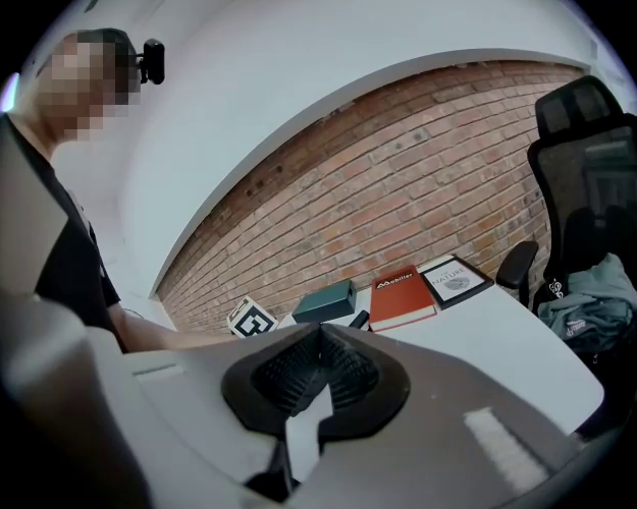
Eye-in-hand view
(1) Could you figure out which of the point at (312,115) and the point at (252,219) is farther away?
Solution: The point at (252,219)
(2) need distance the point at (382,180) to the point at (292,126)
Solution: 37.7 cm
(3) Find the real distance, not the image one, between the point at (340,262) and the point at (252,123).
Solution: 64.2 cm
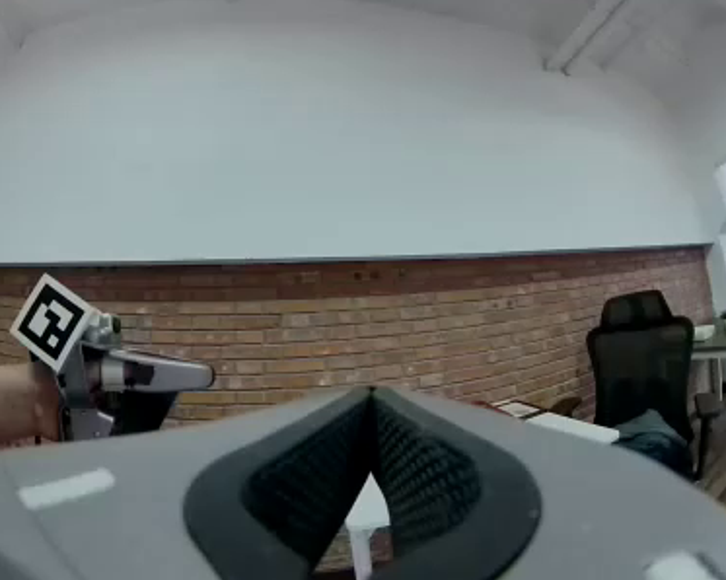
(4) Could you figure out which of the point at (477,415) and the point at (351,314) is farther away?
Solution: The point at (351,314)
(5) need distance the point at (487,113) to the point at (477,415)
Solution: 169.3 cm
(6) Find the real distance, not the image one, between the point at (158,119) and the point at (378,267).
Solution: 120.2 cm
